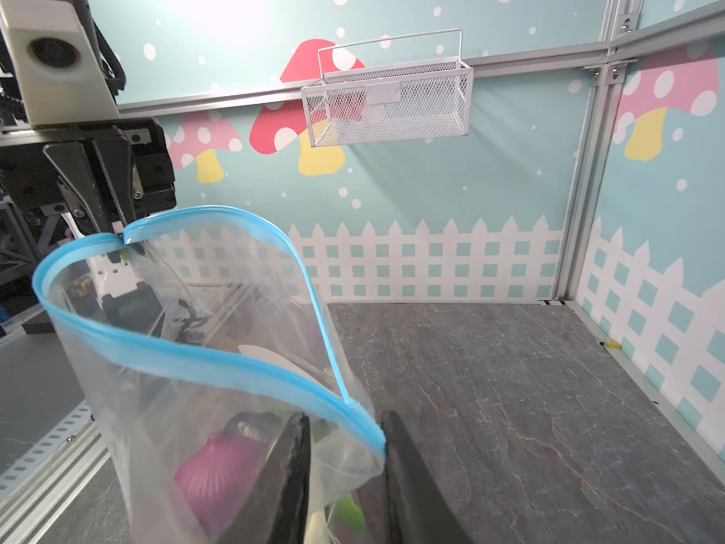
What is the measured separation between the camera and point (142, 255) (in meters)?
0.18

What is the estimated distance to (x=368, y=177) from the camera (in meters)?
0.65

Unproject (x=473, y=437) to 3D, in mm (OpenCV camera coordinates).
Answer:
(136, 192, 395)

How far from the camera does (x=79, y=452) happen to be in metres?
0.40

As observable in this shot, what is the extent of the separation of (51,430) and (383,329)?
21.12 inches

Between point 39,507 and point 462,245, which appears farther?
point 462,245

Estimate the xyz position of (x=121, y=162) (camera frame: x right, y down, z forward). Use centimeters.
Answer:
(-16.7, -7.1, 19.8)

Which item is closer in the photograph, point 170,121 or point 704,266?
point 704,266

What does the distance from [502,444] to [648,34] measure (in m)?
0.55

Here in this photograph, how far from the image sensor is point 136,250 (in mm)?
177

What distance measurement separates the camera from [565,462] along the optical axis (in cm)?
36.5

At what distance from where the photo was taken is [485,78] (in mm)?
558

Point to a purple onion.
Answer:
(219, 470)

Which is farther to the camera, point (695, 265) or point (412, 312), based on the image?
point (412, 312)

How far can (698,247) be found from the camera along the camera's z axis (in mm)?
407

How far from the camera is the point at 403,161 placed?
0.63 metres

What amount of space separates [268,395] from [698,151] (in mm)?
573

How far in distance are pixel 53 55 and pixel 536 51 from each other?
630 millimetres
